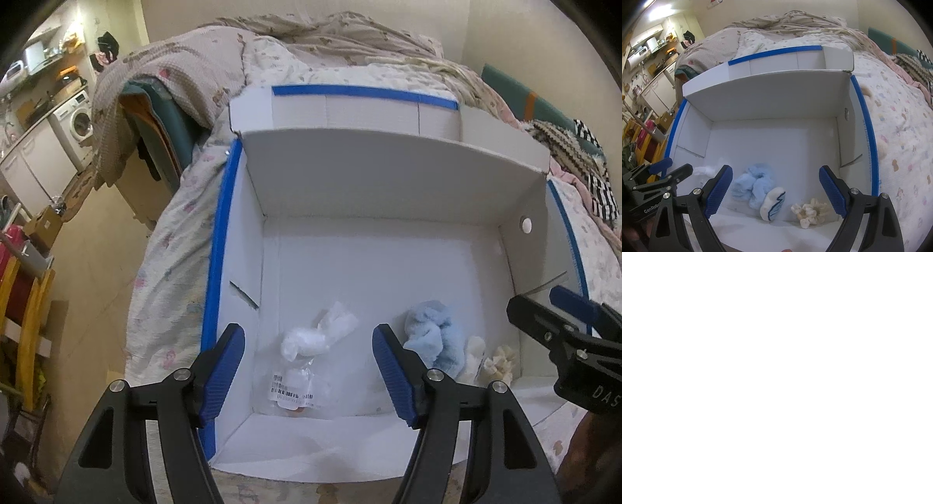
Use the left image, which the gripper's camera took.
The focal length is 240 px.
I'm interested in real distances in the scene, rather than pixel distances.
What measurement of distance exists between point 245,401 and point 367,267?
17.9 cm

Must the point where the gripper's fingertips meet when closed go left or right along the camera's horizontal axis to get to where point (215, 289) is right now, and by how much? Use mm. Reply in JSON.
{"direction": "left", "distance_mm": 52}

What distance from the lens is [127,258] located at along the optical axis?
89.2cm

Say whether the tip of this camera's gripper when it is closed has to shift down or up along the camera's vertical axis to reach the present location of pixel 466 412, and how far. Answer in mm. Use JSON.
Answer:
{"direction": "down", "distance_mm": 17}

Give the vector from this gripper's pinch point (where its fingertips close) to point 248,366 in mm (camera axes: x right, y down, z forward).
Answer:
(-54, 58, 67)

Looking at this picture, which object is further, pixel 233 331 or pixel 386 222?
pixel 386 222

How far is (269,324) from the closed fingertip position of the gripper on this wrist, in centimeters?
11.0

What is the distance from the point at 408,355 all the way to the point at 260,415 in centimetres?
17.3

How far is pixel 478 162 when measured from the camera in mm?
169

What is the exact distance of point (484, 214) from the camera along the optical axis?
9.56 inches

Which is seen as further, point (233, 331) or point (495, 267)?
point (495, 267)

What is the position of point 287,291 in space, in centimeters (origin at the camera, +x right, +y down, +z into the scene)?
(-2.2, 2.8, 24.2)

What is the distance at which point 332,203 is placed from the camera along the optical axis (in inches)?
9.75

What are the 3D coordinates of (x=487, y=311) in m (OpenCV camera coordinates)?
(0.213, 0.056, 0.223)

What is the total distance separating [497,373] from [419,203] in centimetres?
20.7

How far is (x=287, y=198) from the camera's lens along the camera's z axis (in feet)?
0.78

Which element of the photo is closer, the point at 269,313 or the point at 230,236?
the point at 230,236

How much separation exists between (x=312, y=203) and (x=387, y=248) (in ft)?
0.31

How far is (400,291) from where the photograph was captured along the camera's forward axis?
9.34 inches

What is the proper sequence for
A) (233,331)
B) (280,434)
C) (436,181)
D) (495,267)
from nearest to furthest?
(233,331) → (280,434) → (436,181) → (495,267)

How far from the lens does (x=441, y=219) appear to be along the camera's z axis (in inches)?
10.35

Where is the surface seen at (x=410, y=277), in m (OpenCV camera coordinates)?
(0.109, 0.014, 0.242)

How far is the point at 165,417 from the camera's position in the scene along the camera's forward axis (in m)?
0.05

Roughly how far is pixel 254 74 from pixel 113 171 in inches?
18.91

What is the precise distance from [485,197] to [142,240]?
123.3 cm

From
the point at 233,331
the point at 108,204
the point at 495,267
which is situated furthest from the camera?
the point at 108,204

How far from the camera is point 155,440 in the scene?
0.535 ft
